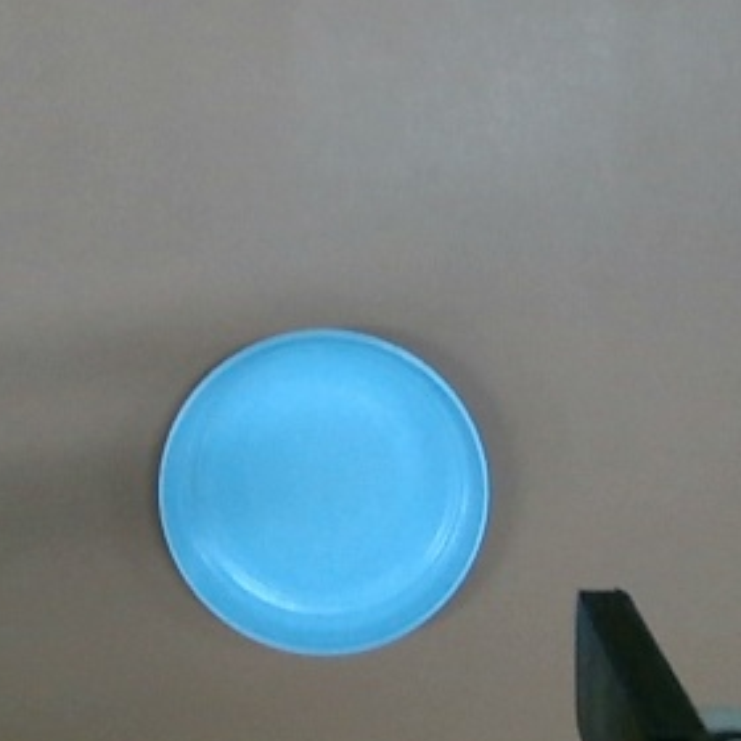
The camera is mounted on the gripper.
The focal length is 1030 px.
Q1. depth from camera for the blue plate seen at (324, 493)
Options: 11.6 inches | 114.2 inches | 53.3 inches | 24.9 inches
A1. 24.9 inches

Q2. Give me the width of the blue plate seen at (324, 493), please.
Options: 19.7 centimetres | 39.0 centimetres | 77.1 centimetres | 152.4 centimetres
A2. 19.7 centimetres

